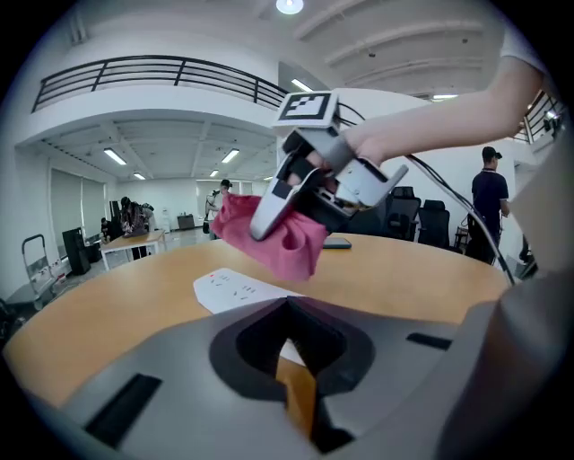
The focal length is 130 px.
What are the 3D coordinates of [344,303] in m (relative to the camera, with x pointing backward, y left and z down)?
(-0.153, -0.075, 0.092)

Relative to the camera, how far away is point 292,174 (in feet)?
0.451

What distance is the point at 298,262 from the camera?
146 mm

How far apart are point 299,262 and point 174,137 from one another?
4166 millimetres

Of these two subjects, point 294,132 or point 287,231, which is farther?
point 287,231

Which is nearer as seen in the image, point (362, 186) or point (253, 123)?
point (362, 186)

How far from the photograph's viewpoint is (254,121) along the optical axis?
2.319 metres

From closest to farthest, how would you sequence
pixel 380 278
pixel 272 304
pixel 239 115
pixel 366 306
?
pixel 272 304
pixel 366 306
pixel 380 278
pixel 239 115

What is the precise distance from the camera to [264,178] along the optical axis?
5086mm

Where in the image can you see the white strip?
[234, 290]

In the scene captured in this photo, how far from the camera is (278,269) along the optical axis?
156 mm

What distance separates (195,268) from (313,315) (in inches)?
10.43

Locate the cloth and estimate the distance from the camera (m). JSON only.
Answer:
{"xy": [273, 237], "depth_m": 0.156}

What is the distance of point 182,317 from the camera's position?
0.380 feet

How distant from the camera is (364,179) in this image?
11.0 cm

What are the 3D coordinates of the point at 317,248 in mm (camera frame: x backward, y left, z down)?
(-149, -35, 20)

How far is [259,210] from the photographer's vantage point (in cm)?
15.1

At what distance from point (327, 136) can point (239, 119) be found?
3083 millimetres

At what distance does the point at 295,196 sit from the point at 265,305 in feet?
0.351
